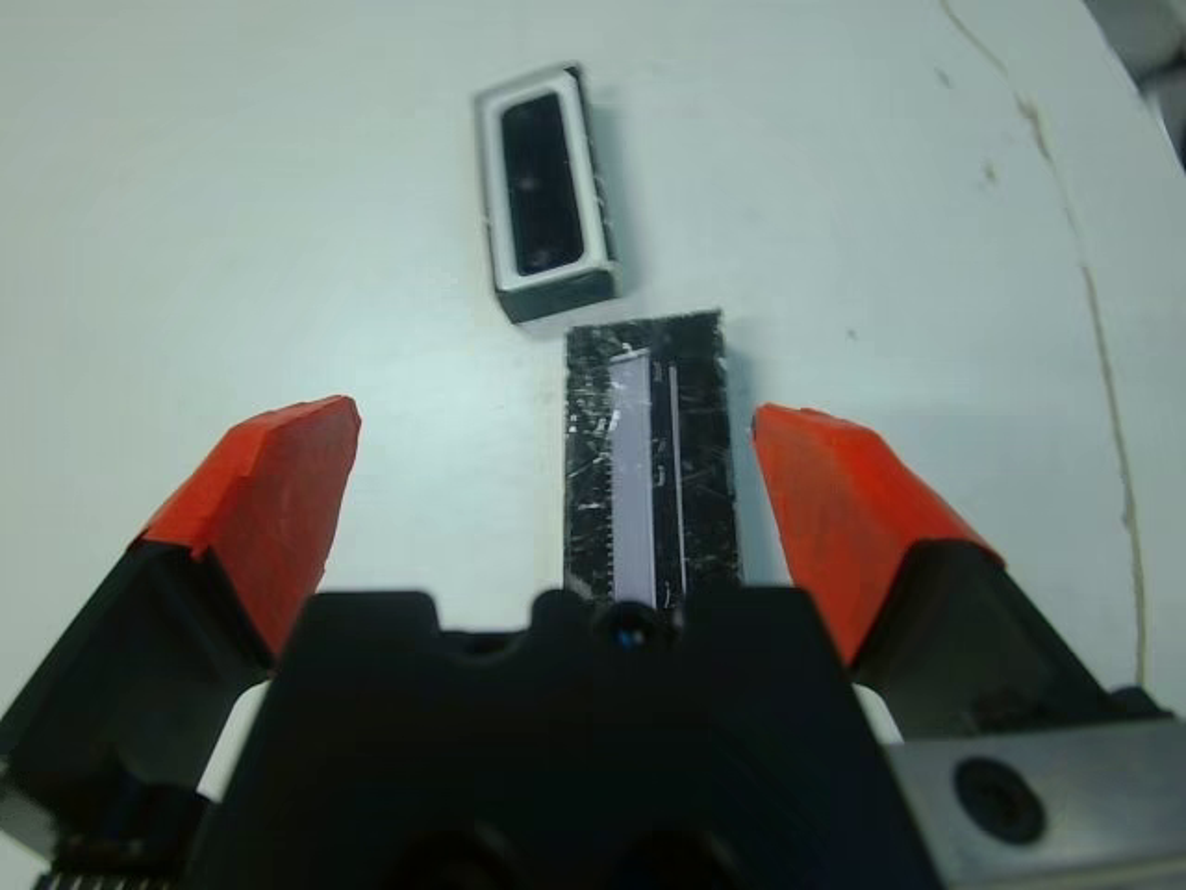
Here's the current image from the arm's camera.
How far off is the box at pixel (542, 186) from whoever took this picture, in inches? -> About 8.6 inches.
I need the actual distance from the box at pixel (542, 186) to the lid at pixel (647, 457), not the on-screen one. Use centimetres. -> Somewhere around 11.9 centimetres.
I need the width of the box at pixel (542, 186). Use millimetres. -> roughly 49 millimetres
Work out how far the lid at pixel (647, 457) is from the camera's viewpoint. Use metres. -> Estimated at 0.181 metres.
